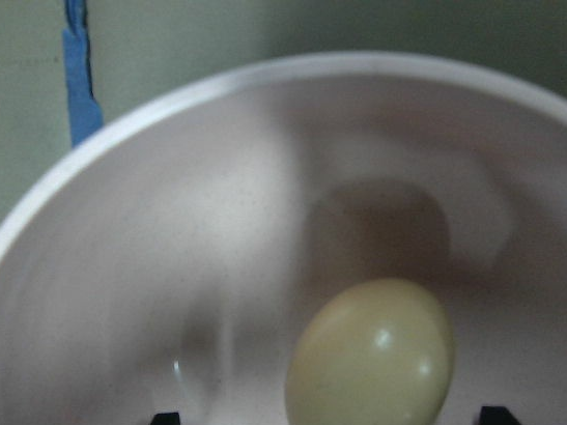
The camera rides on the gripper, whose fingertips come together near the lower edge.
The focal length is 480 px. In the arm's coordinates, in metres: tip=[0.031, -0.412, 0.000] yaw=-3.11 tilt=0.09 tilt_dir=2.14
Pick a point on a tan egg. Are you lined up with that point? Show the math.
Tan egg: pixel (371, 368)
Spot straight below the gripper: (327, 422)
Offset right in the picture ~ 0.009 m
Offset up in the picture ~ 0.032 m
Picture right, in the arm's axes = (cos(yaw), sin(yaw)) = (cos(-3.11), sin(-3.11)) = (-1.000, -0.032)
Picture up, in the arm's axes = (-sin(yaw), cos(yaw)) = (0.032, -1.000)
Move = offset right * picture right + offset up * picture up = 0.009 * (-1.000, -0.032) + 0.032 * (0.032, -1.000) = (-0.008, -0.032) m
Goal = tip + move = (0.031, -0.412) + (-0.008, -0.032) = (0.023, -0.444) m
Length of the move = sqrt((-0.008)**2 + (-0.032)**2) = 0.033 m
Lined up (within 0.02 m)? 0.033 >= 0.02, so no
